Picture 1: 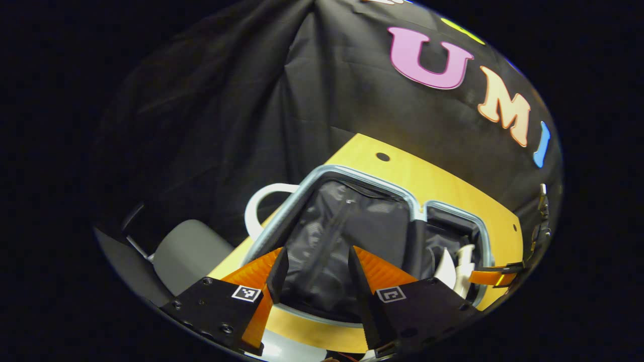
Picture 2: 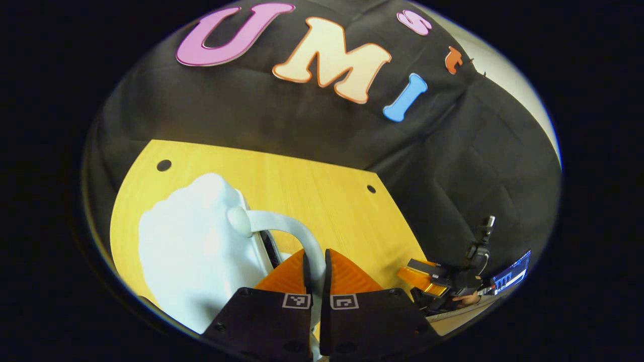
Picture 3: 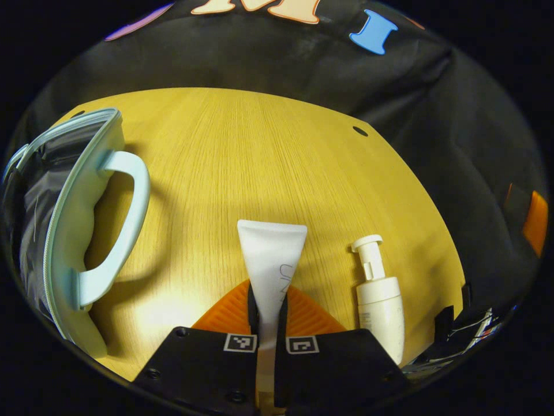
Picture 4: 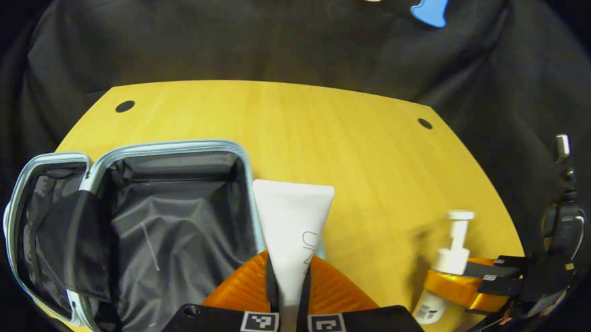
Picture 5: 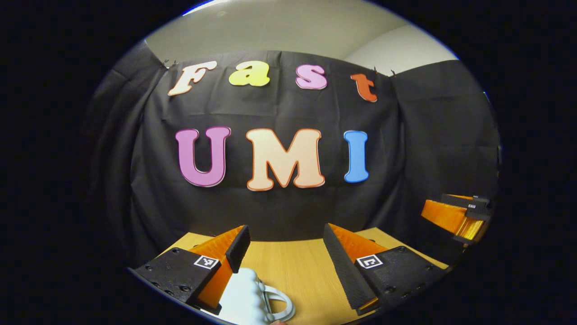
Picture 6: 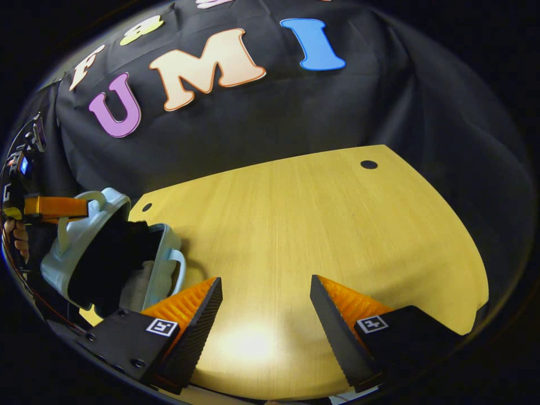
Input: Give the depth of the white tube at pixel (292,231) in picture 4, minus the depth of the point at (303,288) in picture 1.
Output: -2.5 inches
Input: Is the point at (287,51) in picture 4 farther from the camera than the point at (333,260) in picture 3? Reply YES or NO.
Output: YES
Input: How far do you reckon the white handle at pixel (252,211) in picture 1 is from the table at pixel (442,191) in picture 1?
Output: 23.0 inches
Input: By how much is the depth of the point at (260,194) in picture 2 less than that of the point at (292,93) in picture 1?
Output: 7.0 inches
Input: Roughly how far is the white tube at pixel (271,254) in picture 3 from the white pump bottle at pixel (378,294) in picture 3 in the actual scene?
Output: 4.3 inches
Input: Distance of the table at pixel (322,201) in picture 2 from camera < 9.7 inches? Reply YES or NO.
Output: NO
